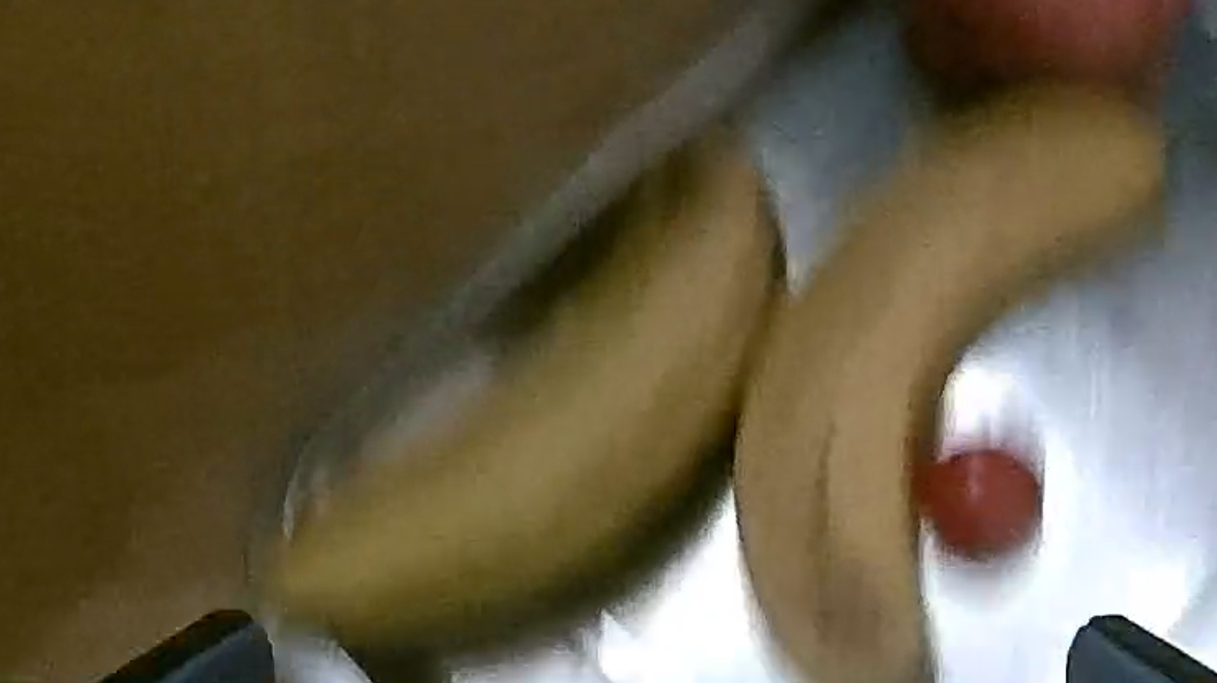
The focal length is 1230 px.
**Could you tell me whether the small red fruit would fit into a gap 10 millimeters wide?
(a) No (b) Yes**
(a) No

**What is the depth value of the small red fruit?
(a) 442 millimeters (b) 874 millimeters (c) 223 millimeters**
(c) 223 millimeters

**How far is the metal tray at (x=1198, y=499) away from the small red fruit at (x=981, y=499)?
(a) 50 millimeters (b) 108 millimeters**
(a) 50 millimeters

